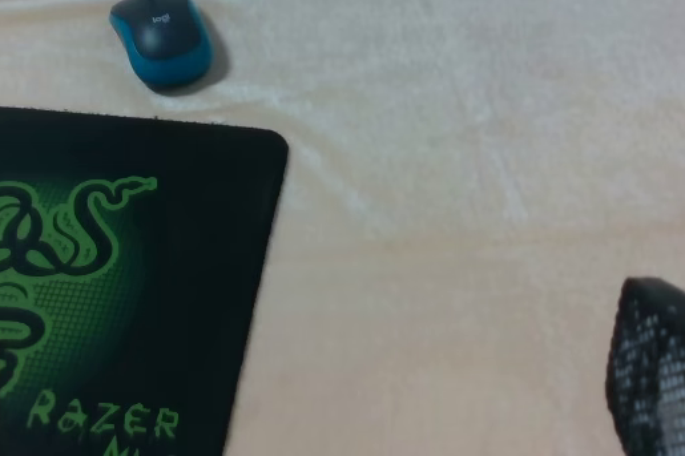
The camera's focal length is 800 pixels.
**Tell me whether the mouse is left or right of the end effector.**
left

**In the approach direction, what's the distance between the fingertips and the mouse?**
roughly 0.402 m

